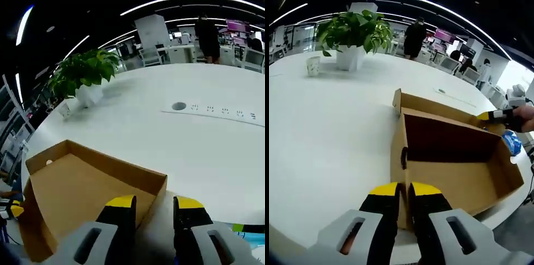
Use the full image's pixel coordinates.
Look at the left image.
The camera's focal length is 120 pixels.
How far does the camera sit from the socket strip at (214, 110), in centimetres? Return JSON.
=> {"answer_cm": 25.8}
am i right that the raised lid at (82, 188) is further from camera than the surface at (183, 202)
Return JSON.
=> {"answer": true}
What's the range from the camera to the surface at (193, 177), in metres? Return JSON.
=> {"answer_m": 0.167}
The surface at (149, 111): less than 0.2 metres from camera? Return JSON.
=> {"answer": false}
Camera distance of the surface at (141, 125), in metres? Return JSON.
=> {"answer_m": 0.319}
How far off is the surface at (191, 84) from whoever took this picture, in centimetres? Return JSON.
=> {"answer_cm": 41.1}
